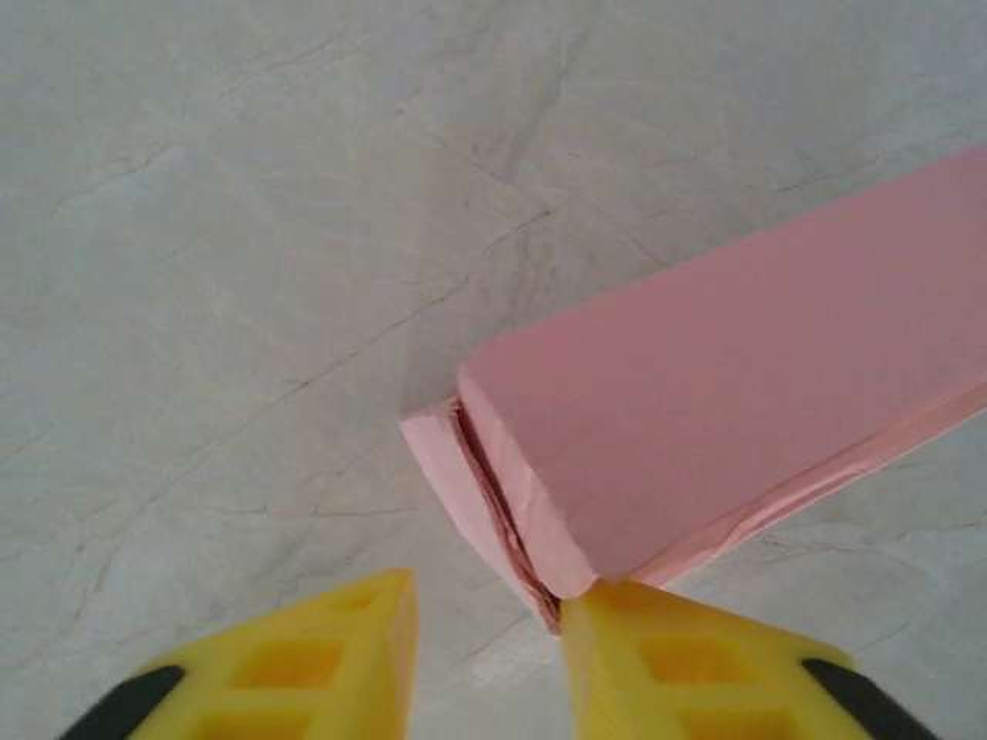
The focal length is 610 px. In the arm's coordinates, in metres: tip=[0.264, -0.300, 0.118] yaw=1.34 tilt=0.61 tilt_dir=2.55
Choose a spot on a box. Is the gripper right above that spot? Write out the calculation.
Box: at (741, 418)
Going straight down, the gripper lands at: (412, 519)
Offset right in the picture: about 0.041 m
Offset up in the picture: about 0.027 m
Picture right, in the arm's axes = (cos(yaw), sin(yaw)) = (cos(1.34), sin(1.34)) = (0.229, 0.973)
Picture up, in the arm's axes = (-sin(yaw), cos(yaw)) = (-0.973, 0.229)
Move = offset right * picture right + offset up * picture up = 0.041 * (0.229, 0.973) + 0.027 * (-0.973, 0.229) = (-0.017, 0.046) m
New position = tip + move = (0.264, -0.300) + (-0.017, 0.046) = (0.247, -0.254) m
Length of the move = sqrt((-0.017)^2 + 0.046^2) = 0.049 m
Lined up (within 0.02 m)? 0.049 >= 0.02, so no
